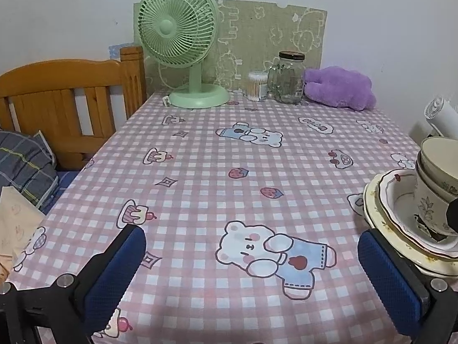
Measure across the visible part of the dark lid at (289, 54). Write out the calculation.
True size ≈ 7.2 cm
Edges: (278, 53), (305, 57)
Size in the image = √((305 - 278)² + (57 - 53)²) = 27 px
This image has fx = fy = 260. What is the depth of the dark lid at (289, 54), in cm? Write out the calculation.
Depth = focal length · true size / size in the image = 260 · 7.2 / 27 = 69.3 cm
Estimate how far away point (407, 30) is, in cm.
68.3
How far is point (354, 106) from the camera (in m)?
0.707
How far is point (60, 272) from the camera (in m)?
0.204
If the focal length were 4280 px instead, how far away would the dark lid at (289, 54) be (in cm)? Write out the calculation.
Depth = focal length · true size / size in the image = 4280 · 7.2 / 27 = 1141.3 cm
